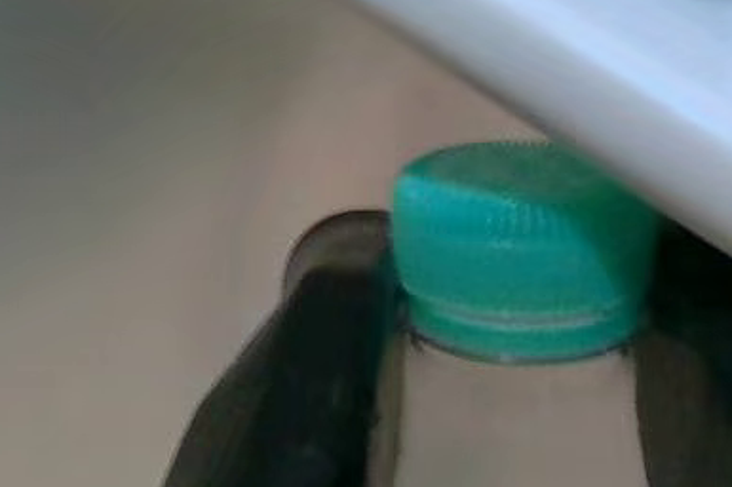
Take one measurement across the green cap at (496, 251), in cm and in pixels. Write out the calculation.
Actual span ≈ 2.6 cm
Endpoints: (392, 251), (653, 251)
Span in the image = 653 - 392 = 261 px
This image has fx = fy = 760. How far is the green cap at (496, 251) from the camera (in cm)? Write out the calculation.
Depth = focal length * actual span / span in the image = 760 * 2.6 / 261 = 7.6 cm
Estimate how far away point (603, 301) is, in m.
0.073
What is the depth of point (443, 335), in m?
0.076
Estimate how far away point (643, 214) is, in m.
0.074
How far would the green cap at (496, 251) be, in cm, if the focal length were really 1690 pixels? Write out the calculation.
Depth = focal length * actual span / span in the image = 1690 * 2.6 / 261 = 16.8 cm
